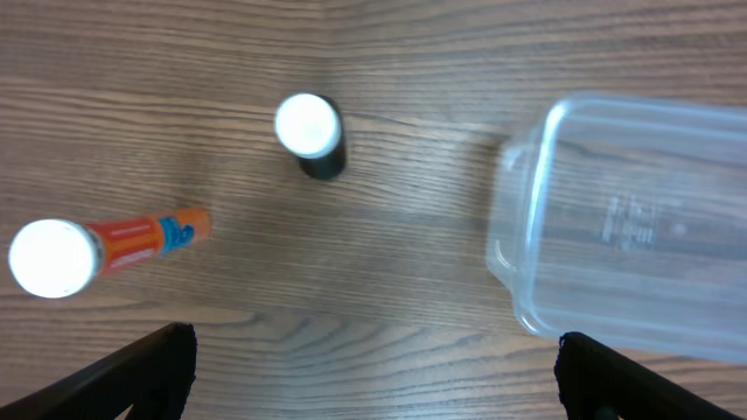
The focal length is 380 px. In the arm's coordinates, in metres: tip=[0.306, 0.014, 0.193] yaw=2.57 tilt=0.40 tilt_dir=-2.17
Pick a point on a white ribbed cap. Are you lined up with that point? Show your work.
White ribbed cap: at (53, 257)
Going straight down, the gripper lands at: (370, 238)
Offset right in the image ~ -0.135 m
Offset up in the image ~ 0.009 m (measured parallel to the ground, though from here the point appears below the landing spot)
Image right, in the arm's axes = (cos(yaw), sin(yaw)) = (cos(2.57), sin(2.57)) = (-0.841, 0.541)
Image up, in the arm's axes = (-sin(yaw), cos(yaw)) = (-0.541, -0.841)
Move = offset right * image right + offset up * image up = -0.135 * (-0.841, 0.541) + 0.009 * (-0.541, -0.841) = (0.109, -0.081) m
Target = tip + move = (0.306, 0.014) + (0.109, -0.081) = (0.415, -0.067) m
Distance to move = sqrt(0.109**2 + (-0.081)**2) = 0.136 m
Lined up (within 0.02 m)? 0.136 >= 0.02, so no
